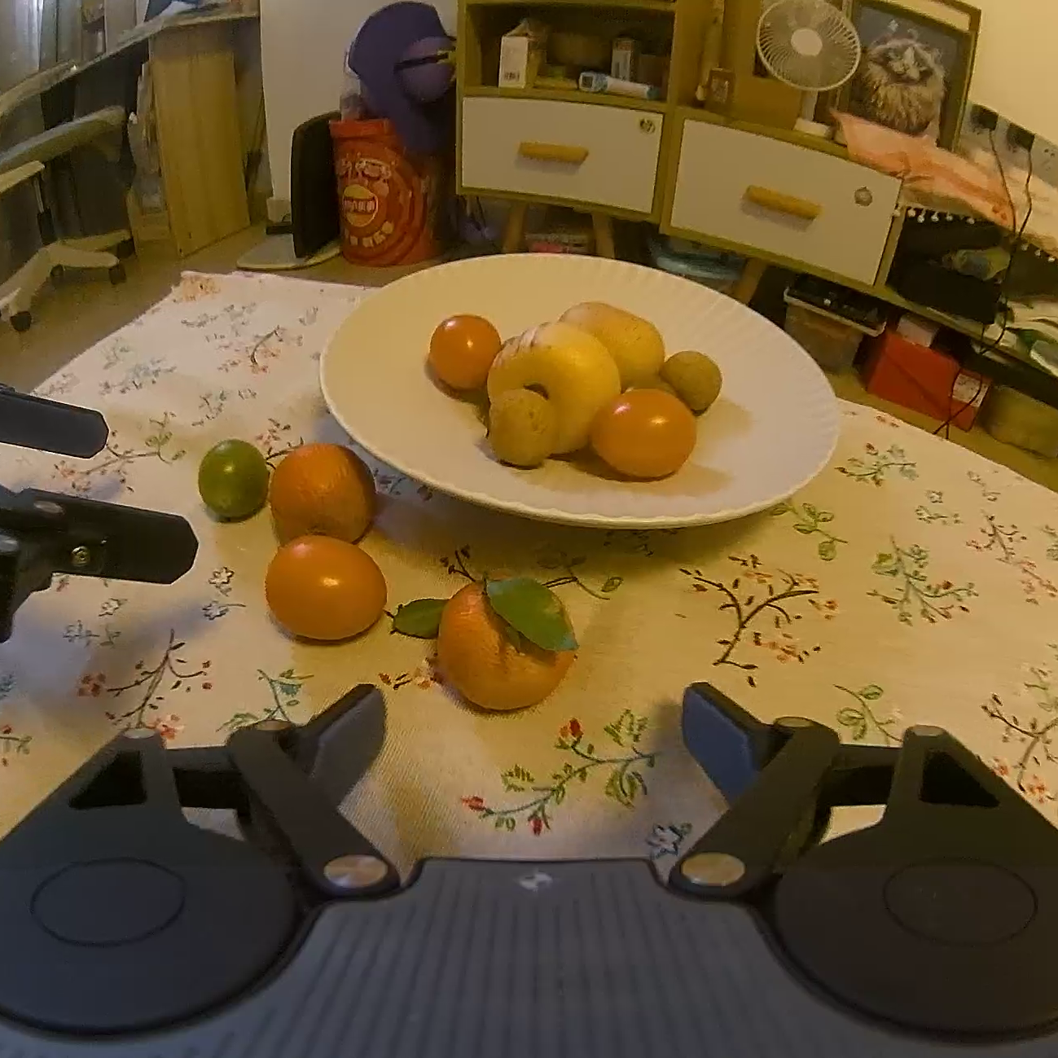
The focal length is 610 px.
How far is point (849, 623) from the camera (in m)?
0.19
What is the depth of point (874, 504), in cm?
23.6
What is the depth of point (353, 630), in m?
0.18
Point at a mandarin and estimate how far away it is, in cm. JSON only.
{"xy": [323, 490], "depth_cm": 19.0}
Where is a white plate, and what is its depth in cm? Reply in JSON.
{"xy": [766, 435], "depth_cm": 22.6}
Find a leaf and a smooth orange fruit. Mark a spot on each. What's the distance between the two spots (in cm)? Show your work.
Leaf: pixel (527, 604), depth ≈ 15.4 cm
Smooth orange fruit: pixel (495, 674), depth ≈ 15.7 cm
Offset in the image plane ≈ 2.1 cm
Depth offset = 15.7 - 15.4 = 0.3 cm
Straight-line distance = sqrt(offset in the image plane^2 + depth offset^2) = sqrt(2.1^2 + 0.3^2) = 2.1 cm
